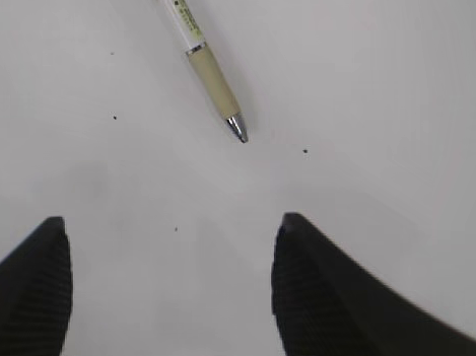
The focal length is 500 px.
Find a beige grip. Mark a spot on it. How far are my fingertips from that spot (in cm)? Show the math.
Where the fingertips would meet: pixel (170, 229), depth ≈ 12.1 cm
Beige grip: pixel (203, 60), depth ≈ 24.4 cm
Forward = object depth - fingertip depth = 24.4 - 12.1 = 12.3 cm
Right of the fingertips ≈ 1.5 cm
Down from the fingertips ≈ -5.7 cm
Straight-line distance = sqrt(forward^2 + right^2 + down^2) = sqrt(12.3^2 + 1.5^2 + (-5.7)^2) = 13.6 cm
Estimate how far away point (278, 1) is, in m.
0.25
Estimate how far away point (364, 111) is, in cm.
26.0
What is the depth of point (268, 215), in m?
0.27
